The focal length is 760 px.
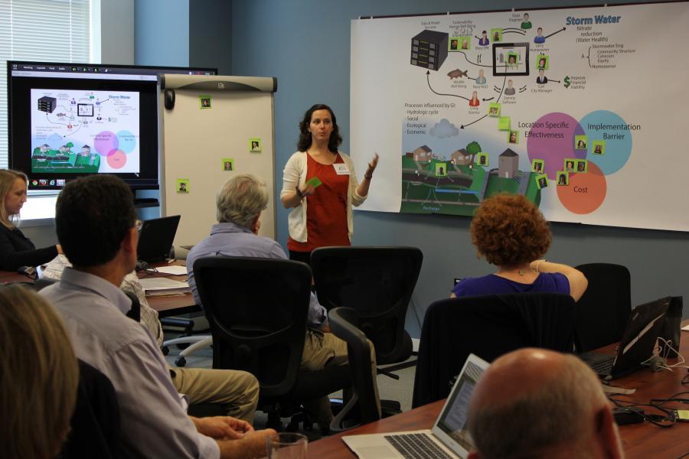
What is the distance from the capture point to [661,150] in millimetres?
4527

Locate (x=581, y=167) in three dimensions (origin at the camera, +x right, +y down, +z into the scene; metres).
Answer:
(1.51, -0.40, 4.80)

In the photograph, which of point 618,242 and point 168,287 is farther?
point 618,242

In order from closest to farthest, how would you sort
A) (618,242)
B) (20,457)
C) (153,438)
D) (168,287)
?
(20,457) → (153,438) → (168,287) → (618,242)

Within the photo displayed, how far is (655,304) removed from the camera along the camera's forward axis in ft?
8.08

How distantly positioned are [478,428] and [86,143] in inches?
205

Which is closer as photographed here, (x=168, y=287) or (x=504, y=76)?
(x=168, y=287)

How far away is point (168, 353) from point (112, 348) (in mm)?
3889

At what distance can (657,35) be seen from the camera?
4.49 metres

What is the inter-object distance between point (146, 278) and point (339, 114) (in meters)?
2.41

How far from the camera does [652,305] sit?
2.44m

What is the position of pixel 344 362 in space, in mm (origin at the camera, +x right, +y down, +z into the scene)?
(-2, 594, 3357)

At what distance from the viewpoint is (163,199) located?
534 centimetres

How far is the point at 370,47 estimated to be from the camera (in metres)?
5.55

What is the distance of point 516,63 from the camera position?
4.98 m

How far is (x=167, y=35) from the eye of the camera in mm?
6129

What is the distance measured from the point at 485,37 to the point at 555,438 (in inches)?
180

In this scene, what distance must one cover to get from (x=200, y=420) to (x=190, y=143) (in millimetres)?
3502

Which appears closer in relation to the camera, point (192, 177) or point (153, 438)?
point (153, 438)

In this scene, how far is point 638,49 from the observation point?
4.55 meters

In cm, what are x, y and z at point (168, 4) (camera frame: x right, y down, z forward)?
(-141, -181, 607)

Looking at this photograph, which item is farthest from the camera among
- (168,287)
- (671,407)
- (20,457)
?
(168,287)

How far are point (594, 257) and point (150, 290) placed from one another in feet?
9.21
